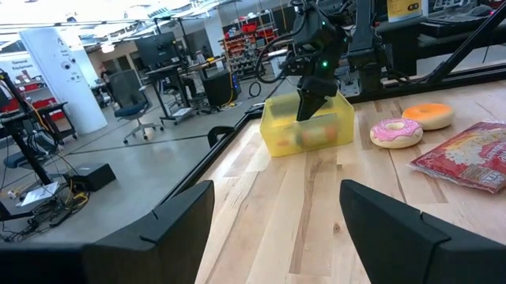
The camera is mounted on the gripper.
Input: The pink donut never gets reached by a sideways scan starting at the image centre if the scan goes which way, right or left?
Output: Left.
Input: If we cropped this photo down to only its right half, would the pink donut still be in it?
Output: Yes.
